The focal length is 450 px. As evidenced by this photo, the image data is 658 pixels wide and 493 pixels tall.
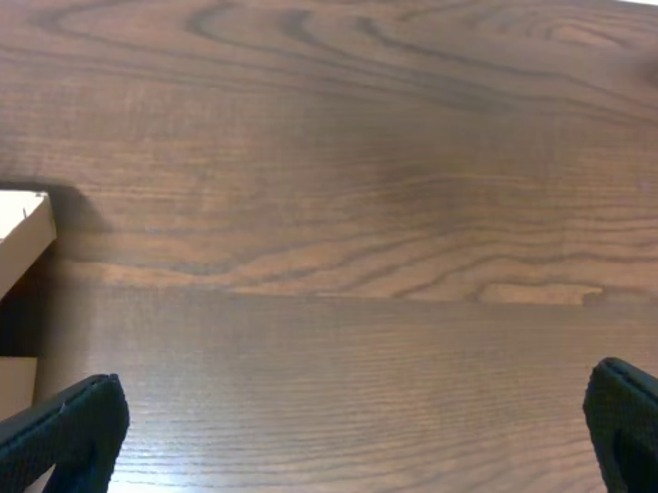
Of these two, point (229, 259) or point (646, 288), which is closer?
point (229, 259)

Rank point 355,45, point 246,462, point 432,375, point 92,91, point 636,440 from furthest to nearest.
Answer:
point 355,45, point 92,91, point 432,375, point 246,462, point 636,440

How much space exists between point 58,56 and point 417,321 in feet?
1.332

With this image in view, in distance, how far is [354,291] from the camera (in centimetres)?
38.8

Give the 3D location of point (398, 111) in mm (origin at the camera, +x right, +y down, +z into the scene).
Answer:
(68, -132, 433)

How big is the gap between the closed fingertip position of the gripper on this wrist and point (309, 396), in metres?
0.285

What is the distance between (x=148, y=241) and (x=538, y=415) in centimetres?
36.6

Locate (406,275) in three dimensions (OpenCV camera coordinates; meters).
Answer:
(0.069, 0.026, 0.396)

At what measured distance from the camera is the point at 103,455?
0.287 ft

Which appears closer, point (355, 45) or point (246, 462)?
point (246, 462)

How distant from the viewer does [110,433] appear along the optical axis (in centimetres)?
9.0

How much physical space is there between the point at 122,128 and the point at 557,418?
0.462 m

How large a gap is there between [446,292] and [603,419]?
31.5cm

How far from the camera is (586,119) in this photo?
1.490 ft

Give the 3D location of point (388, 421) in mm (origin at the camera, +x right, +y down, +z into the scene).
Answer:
(50, 144, 366)

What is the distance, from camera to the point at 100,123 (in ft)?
1.313

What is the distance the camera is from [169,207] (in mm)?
389

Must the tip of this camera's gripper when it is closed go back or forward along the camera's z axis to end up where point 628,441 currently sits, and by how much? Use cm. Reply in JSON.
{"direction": "back", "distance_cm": 1.7}

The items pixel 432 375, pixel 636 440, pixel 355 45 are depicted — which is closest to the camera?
pixel 636 440

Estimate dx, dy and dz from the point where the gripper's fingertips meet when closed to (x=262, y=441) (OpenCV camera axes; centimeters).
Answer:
(-5.4, 12.1, 25.9)

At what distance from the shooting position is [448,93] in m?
0.444

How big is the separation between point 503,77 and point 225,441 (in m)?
0.434

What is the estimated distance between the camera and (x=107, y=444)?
0.292 feet

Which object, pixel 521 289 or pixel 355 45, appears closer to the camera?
pixel 521 289

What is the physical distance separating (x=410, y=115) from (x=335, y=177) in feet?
0.331

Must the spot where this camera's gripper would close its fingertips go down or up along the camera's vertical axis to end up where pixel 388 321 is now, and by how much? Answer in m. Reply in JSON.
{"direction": "down", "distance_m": 0.030}

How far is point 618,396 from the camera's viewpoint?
8.1 centimetres
